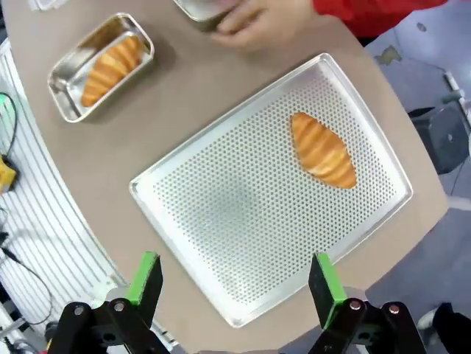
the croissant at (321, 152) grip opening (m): 0.072
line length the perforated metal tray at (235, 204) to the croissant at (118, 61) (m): 0.303
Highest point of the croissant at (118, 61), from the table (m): 0.049
